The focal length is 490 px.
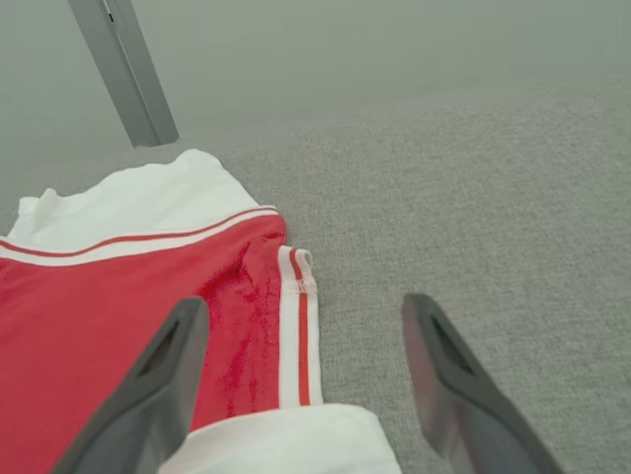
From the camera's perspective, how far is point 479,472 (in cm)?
6.9

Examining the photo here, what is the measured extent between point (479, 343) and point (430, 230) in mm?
69

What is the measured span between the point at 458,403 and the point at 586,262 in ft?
0.51

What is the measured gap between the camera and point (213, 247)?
23.8cm

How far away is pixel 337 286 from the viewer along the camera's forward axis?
0.701 ft

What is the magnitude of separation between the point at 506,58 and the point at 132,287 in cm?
58.6

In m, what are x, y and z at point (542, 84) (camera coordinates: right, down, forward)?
(0.161, -0.108, 0.363)

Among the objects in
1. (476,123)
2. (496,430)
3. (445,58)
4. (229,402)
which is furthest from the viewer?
(445,58)

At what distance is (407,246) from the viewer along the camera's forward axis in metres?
0.23

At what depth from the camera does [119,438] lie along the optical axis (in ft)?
0.23

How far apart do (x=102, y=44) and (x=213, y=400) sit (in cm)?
59.3

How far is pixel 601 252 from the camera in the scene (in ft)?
0.69

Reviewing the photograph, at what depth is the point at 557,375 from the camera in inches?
6.61

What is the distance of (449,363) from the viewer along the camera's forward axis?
0.09 metres

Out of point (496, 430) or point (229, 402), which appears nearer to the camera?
point (496, 430)

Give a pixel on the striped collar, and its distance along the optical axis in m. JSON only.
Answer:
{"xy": [295, 324], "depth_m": 0.195}

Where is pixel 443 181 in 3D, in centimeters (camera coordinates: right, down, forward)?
(6.8, -2.9, 26.9)

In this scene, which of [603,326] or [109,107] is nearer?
[603,326]
